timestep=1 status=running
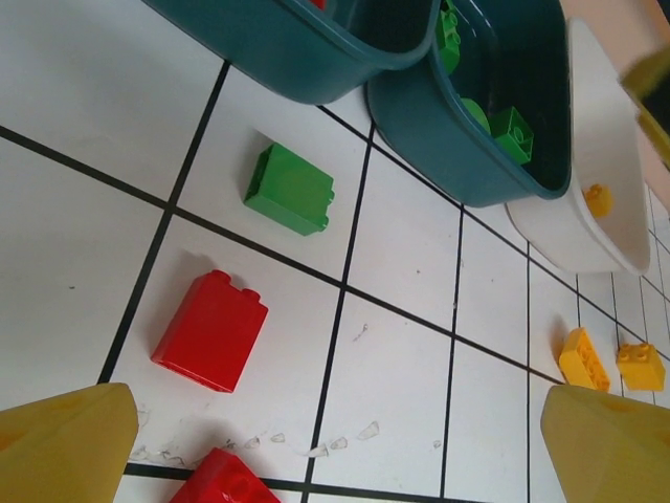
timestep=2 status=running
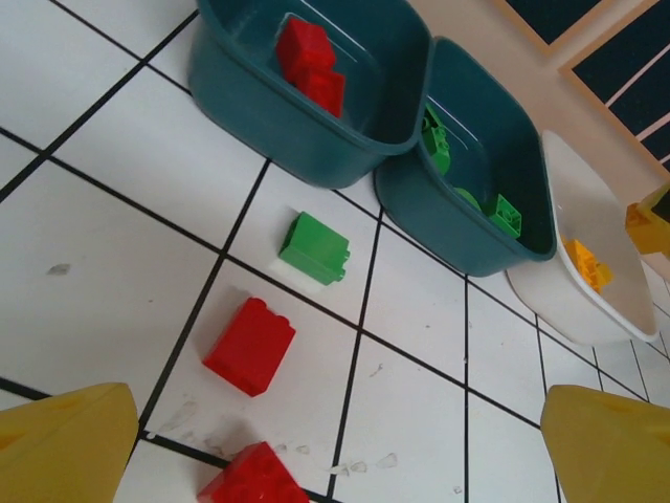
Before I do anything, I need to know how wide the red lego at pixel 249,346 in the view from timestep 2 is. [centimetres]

3.2 cm

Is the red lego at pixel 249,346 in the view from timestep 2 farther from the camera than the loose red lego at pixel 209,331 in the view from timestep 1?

yes

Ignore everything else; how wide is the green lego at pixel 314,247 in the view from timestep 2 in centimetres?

4.1 cm

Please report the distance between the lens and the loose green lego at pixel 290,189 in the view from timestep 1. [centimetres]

20.2 cm

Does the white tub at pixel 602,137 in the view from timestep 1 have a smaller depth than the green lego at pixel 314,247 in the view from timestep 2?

no

